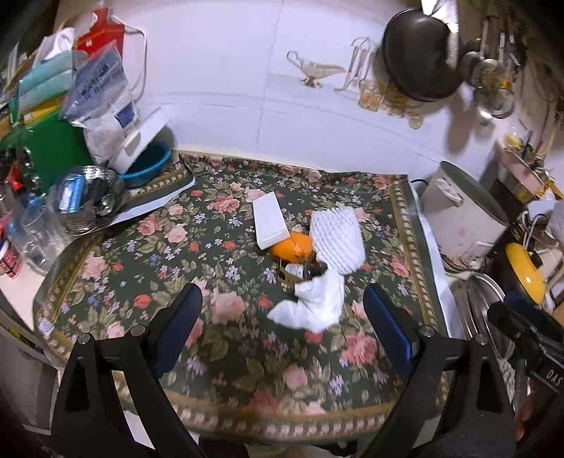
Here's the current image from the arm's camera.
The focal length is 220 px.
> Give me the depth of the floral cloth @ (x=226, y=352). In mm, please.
Maybe 243 mm.
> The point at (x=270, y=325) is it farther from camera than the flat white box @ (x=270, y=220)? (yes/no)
No
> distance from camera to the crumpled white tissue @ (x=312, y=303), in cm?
Roughly 28.9 cm from the viewpoint.
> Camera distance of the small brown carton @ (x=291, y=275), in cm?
31.3 cm.
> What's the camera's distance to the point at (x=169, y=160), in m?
I'd say 0.484 m.
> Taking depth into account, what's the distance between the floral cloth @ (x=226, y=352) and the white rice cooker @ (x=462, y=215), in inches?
The distance is about 19.5 in.
